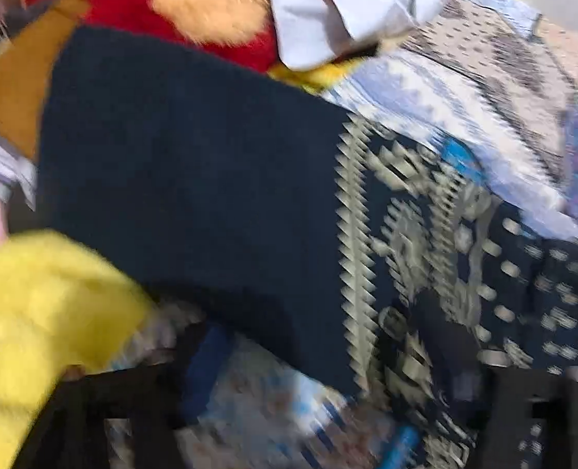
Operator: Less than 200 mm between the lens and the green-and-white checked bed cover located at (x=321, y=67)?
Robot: This photo doesn't show any green-and-white checked bed cover.
